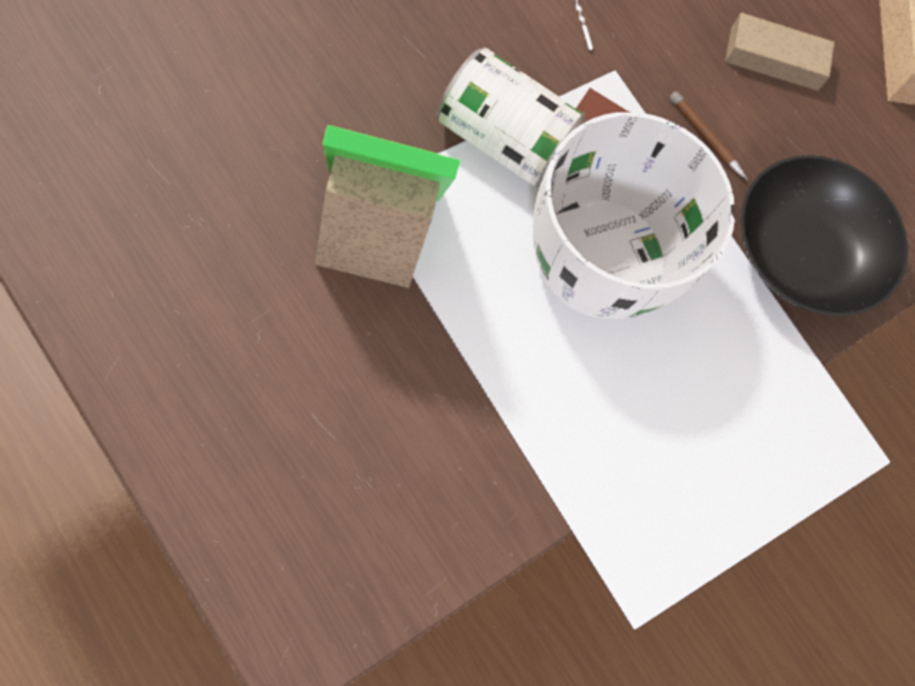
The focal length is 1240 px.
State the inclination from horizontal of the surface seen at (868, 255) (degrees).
39°

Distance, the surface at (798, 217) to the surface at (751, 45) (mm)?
171 mm

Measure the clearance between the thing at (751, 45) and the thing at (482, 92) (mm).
185 mm

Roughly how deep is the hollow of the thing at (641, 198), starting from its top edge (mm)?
112 mm

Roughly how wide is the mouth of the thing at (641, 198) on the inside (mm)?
147 mm

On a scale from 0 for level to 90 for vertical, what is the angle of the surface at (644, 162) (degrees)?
82°

